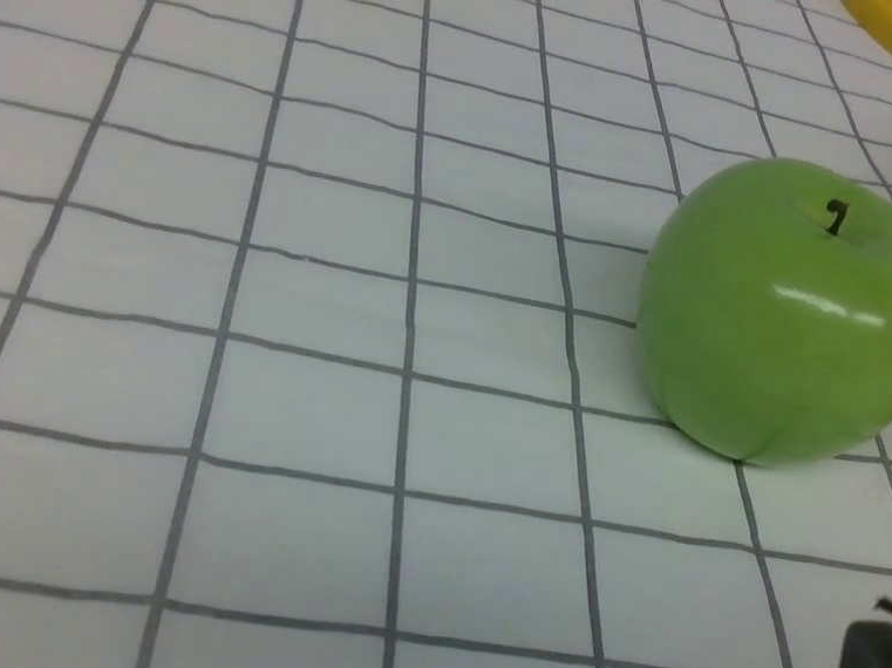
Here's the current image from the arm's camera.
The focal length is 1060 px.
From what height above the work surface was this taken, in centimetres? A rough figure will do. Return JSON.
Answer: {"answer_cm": 19}
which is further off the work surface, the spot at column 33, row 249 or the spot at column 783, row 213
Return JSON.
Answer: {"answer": "spot at column 783, row 213"}
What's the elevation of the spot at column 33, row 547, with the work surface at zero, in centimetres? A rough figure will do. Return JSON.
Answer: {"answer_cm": 0}
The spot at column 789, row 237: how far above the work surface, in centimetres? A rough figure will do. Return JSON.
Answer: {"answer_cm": 6}
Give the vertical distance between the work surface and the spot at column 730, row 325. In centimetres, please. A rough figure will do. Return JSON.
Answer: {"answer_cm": 5}
